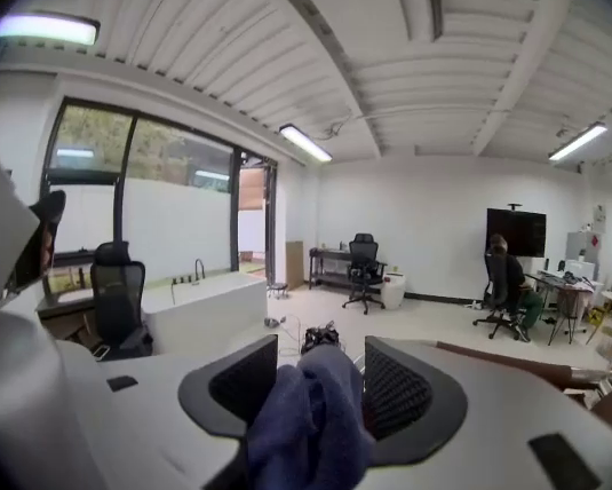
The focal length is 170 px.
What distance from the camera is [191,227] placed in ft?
7.410

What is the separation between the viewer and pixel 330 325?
2.071 meters

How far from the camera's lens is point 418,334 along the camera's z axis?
1.777 m

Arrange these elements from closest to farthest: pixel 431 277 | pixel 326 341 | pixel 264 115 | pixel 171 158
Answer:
pixel 326 341 → pixel 171 158 → pixel 264 115 → pixel 431 277

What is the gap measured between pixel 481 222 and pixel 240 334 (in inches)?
165.26

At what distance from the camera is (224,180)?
259.3 centimetres

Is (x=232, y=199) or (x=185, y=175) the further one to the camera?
(x=232, y=199)

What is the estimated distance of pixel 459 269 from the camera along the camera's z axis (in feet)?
7.974

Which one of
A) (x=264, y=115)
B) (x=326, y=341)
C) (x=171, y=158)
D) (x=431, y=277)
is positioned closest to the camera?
(x=326, y=341)

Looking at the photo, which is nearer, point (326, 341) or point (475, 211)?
point (326, 341)

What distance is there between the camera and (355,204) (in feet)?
11.188

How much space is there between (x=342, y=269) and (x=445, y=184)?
104.56 inches

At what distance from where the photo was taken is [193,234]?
7.514 ft

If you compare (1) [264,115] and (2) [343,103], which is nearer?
(2) [343,103]

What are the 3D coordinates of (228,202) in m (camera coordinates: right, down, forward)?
(-1.273, -0.695, 2.679)

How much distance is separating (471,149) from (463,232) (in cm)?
159.7

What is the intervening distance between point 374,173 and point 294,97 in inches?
81.46

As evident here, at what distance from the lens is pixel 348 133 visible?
98.12 inches

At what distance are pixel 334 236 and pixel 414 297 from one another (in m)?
2.077

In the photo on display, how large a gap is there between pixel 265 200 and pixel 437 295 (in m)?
3.880

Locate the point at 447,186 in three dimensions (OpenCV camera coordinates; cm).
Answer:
(254.8, -109.3, 244.4)

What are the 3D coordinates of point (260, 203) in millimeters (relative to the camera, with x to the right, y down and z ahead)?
(-936, -847, 3433)

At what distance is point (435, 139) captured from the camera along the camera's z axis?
7.282 feet
